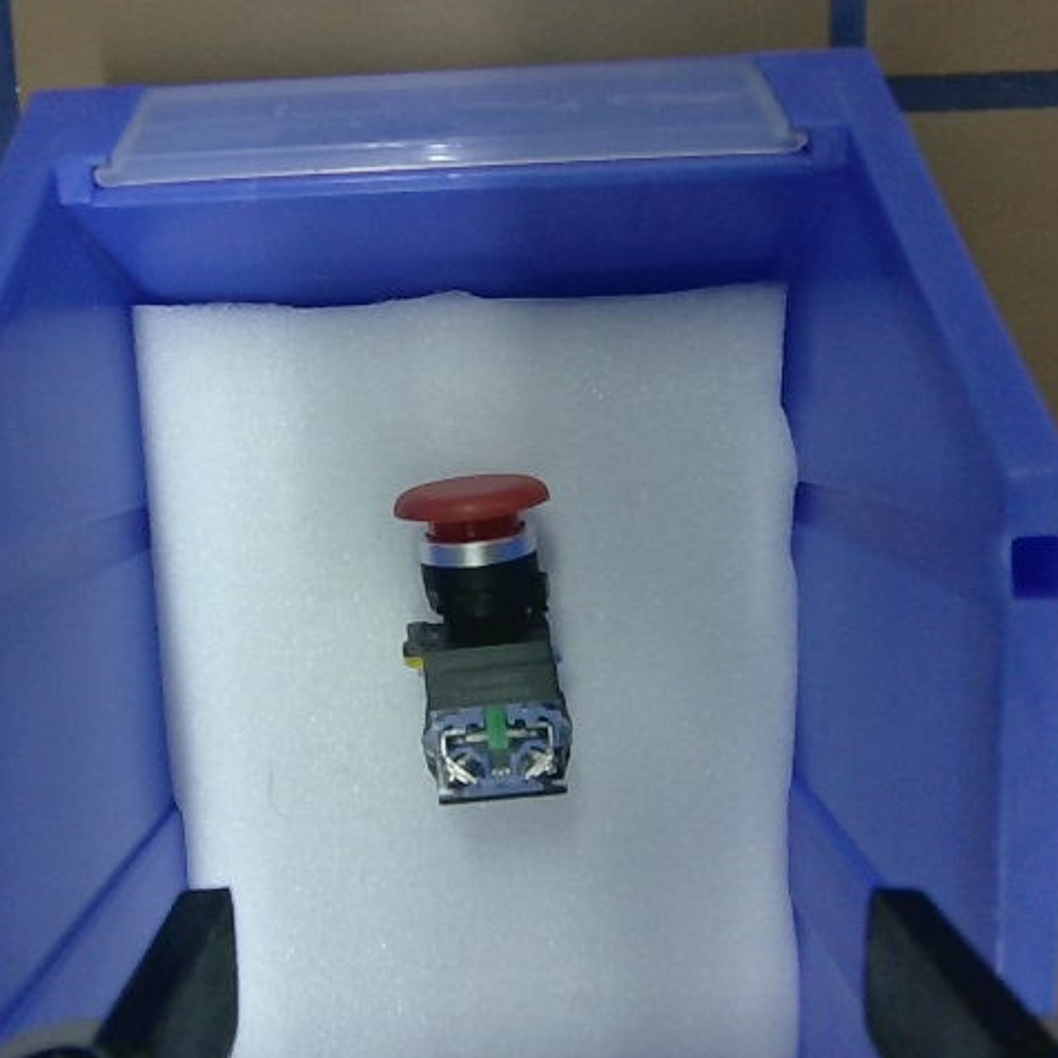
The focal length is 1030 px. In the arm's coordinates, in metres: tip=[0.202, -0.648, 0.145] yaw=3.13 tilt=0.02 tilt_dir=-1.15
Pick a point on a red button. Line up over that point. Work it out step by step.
Red button: pixel (482, 647)
Going straight down, the gripper lands at: (538, 737)
Offset right in the picture ~ -0.013 m
Offset up in the picture ~ 0.023 m
Picture right, in the arm's axes = (cos(yaw), sin(yaw)) = (cos(3.13), sin(3.13)) = (-1.000, 0.012)
Picture up, in the arm's axes = (-sin(yaw), cos(yaw)) = (-0.012, -1.000)
Move = offset right * picture right + offset up * picture up = -0.013 * (-1.000, 0.012) + 0.023 * (-0.012, -1.000) = (0.013, -0.023) m
Goal = tip + move = (0.202, -0.648) + (0.013, -0.023) = (0.215, -0.671) m
Length of the move = sqrt(0.013**2 + (-0.023)**2) = 0.026 m
Lined up before moving (within 0.02 m)? 0.026 >= 0.02, so no
